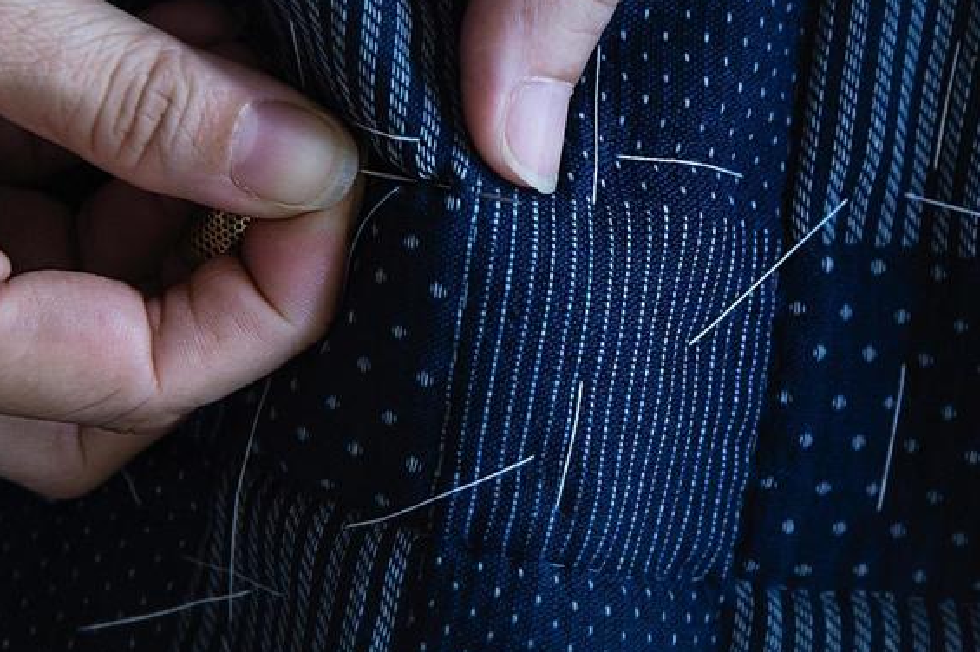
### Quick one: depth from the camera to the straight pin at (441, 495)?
Approximately 32.5 cm.

